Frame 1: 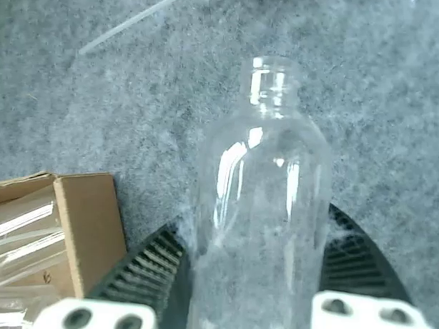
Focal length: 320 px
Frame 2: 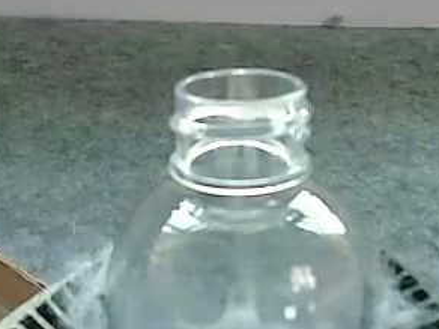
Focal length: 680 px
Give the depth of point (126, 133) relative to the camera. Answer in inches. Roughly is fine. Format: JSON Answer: {"estimate_in": 14}
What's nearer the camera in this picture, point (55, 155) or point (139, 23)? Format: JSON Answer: {"estimate": "point (55, 155)"}
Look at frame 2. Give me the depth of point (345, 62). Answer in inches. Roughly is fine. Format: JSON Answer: {"estimate_in": 18}
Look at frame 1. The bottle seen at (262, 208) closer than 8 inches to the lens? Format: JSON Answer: {"estimate": true}
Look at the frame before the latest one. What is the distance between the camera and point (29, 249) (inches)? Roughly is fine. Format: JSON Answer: {"estimate_in": 7}
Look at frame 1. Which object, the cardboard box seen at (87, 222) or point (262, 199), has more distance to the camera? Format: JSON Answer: {"estimate": "cardboard box seen at (87, 222)"}
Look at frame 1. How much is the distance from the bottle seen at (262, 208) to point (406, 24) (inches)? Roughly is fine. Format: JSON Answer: {"estimate_in": 4}
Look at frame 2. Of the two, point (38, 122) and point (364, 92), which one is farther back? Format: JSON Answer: {"estimate": "point (364, 92)"}
